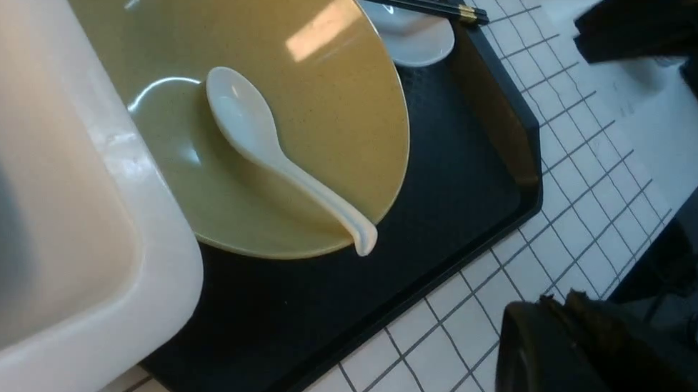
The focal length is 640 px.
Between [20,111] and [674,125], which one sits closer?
[20,111]

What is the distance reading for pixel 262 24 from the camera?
430mm

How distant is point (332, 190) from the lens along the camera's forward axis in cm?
38.9

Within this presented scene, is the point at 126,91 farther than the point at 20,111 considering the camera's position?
Yes

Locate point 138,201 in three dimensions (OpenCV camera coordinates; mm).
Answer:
(-66, 2, 200)

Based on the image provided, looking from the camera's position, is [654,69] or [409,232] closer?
[409,232]

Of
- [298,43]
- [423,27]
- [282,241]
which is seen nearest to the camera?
[282,241]

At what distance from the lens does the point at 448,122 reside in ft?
1.917

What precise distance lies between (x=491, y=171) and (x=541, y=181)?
48 millimetres

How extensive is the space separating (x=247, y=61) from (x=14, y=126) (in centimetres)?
23.1

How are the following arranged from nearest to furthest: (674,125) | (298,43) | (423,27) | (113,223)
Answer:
(113,223), (298,43), (423,27), (674,125)

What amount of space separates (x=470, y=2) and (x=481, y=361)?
0.396m

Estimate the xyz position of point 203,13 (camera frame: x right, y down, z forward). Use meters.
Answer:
(-0.094, -0.118, 0.412)

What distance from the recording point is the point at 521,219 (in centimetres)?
57.6

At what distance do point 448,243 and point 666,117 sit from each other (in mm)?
525

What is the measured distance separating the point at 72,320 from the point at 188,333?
0.178 metres

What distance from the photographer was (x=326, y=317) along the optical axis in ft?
1.364

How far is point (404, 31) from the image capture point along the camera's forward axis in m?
0.585

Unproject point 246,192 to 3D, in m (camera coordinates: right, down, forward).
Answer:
(-0.063, -0.002, 0.394)

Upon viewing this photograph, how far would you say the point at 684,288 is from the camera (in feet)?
5.791

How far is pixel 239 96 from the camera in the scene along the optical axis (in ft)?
1.363

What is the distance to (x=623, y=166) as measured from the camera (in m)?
0.754

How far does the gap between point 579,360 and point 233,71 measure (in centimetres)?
36.4
